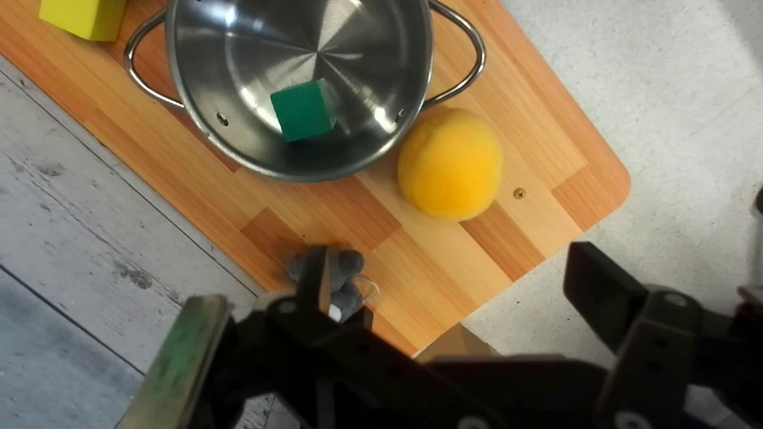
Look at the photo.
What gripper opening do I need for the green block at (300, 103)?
about 3.1 centimeters
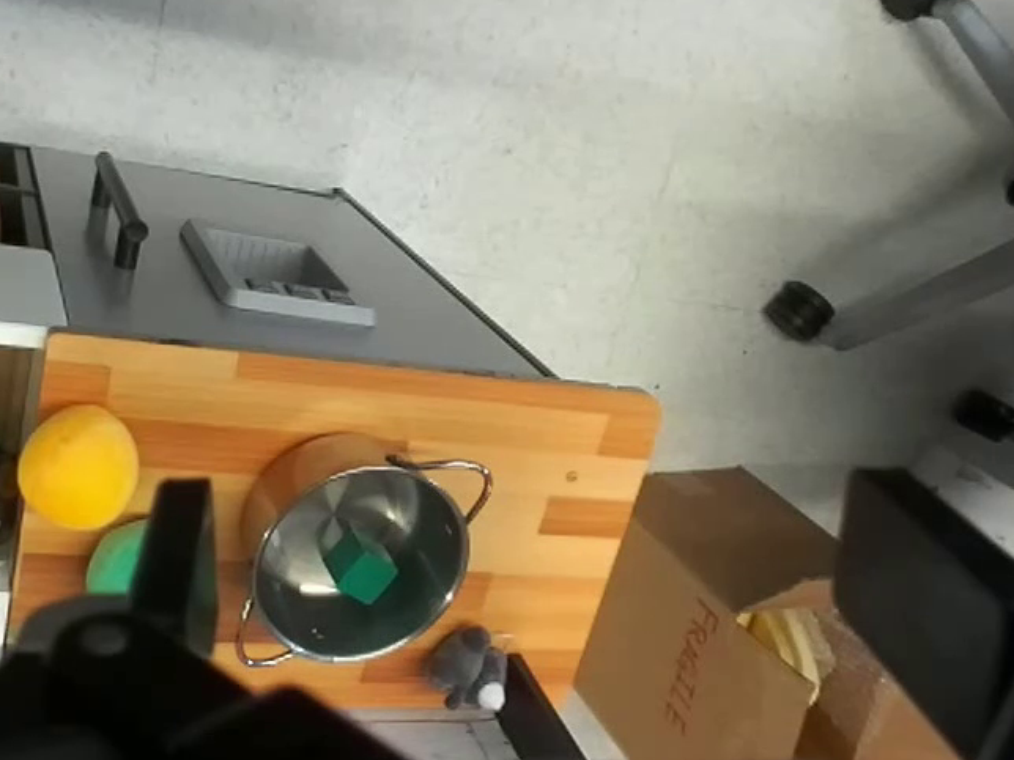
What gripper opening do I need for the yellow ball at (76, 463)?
about 6.0 centimeters
